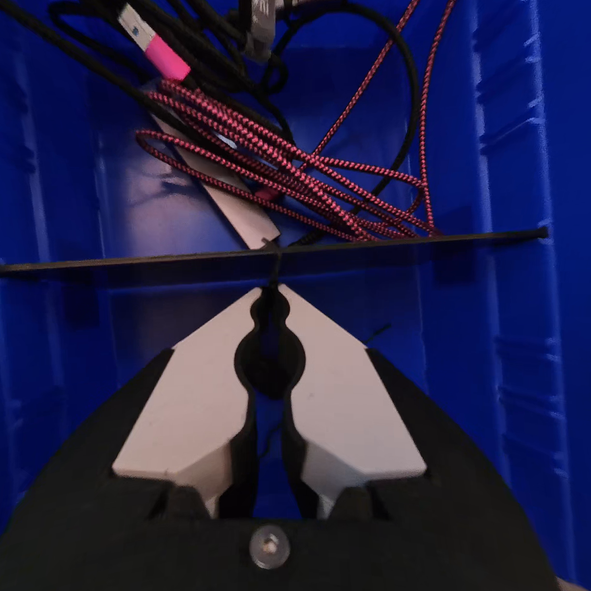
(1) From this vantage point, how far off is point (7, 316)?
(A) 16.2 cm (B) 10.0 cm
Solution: B
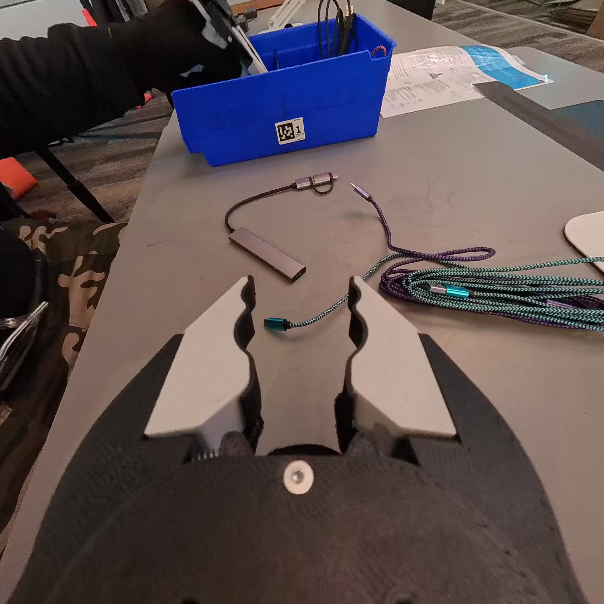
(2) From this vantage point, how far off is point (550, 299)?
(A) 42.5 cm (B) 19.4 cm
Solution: B
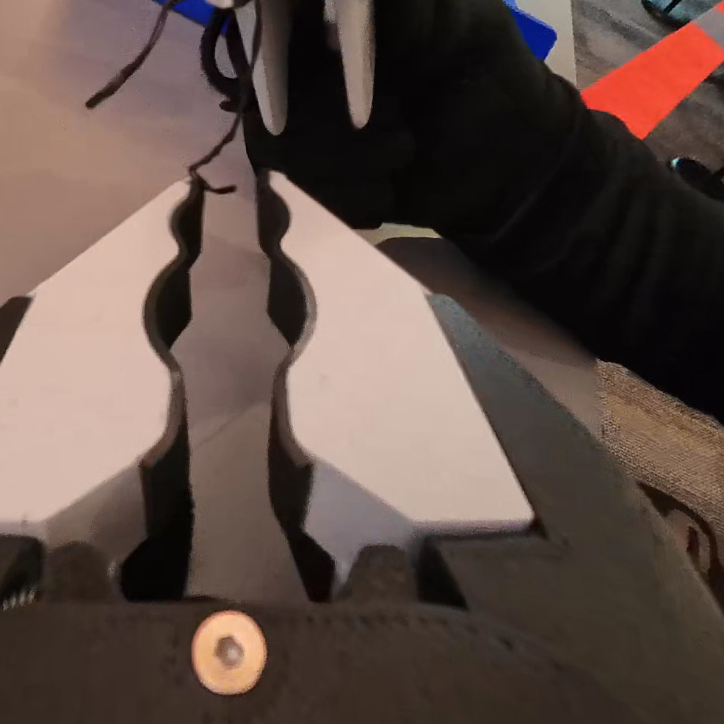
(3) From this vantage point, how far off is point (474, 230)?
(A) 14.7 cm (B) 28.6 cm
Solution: B
